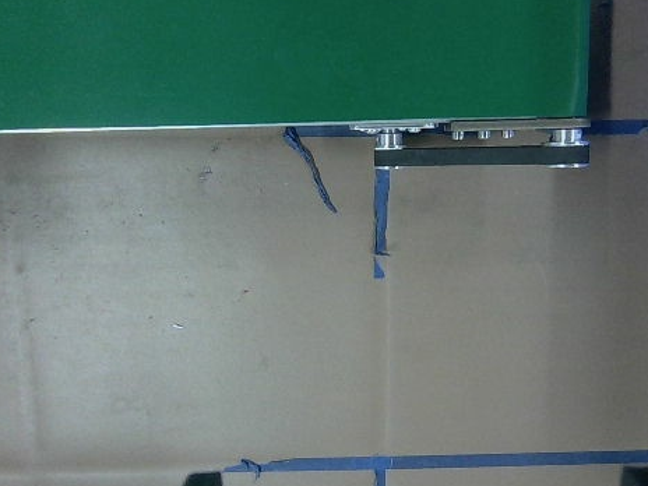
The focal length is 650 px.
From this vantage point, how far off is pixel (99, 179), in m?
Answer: 0.445
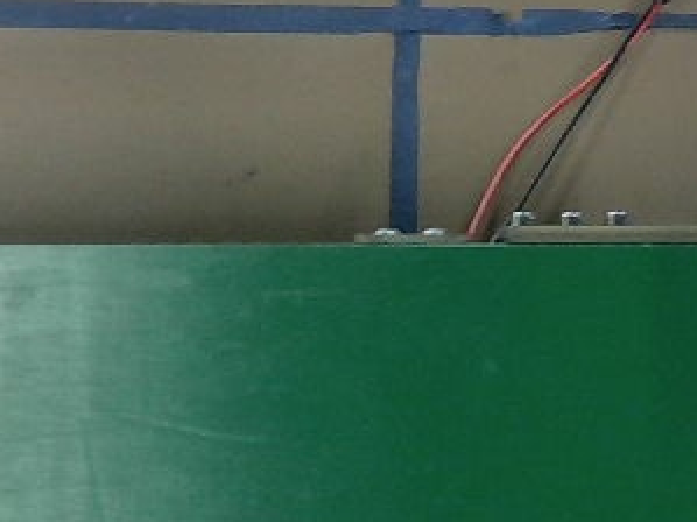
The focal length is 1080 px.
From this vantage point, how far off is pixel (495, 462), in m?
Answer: 0.320
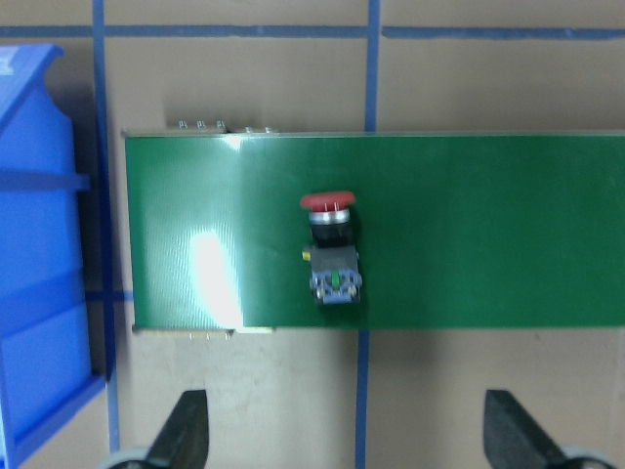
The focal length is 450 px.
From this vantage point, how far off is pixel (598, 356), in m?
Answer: 0.424
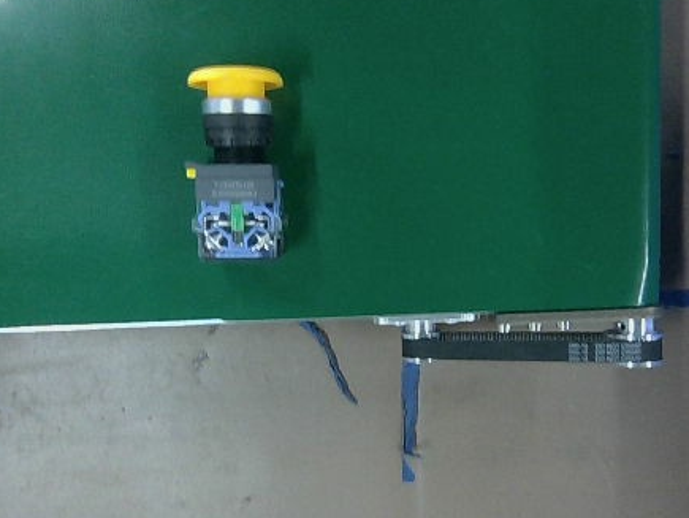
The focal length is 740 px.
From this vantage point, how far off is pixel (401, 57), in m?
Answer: 0.337
